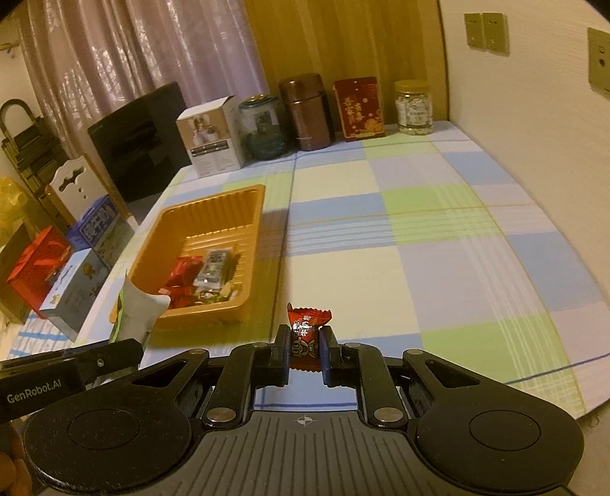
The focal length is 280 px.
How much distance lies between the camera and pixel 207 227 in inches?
20.22

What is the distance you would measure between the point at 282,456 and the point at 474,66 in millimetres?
746

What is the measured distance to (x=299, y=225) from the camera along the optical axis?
0.475 m

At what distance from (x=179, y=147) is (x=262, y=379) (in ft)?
3.468

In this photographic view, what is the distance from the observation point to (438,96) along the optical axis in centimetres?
64.3

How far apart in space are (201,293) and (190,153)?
0.462 meters

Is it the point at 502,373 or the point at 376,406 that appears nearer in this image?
the point at 376,406

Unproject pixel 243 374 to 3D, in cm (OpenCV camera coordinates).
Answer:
(-1.6, 3.1, 7.5)

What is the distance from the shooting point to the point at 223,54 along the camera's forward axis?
1.211 metres

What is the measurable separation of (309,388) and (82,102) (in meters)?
2.162

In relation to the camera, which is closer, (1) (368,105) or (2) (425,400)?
(2) (425,400)

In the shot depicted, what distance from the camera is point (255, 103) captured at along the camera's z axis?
0.617 metres

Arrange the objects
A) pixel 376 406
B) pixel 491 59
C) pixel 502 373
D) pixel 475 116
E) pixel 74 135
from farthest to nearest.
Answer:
pixel 74 135 > pixel 475 116 > pixel 491 59 > pixel 502 373 > pixel 376 406

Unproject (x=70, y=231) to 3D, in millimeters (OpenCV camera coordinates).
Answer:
(-823, -119, 760)

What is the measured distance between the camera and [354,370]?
8.8 cm

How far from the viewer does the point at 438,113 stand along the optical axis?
0.680 m

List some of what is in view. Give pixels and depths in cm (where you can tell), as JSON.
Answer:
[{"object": "orange tray", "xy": [251, 213]}, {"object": "small crinkly candy", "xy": [307, 331], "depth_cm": 13.5}]

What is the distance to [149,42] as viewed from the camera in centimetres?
108.6
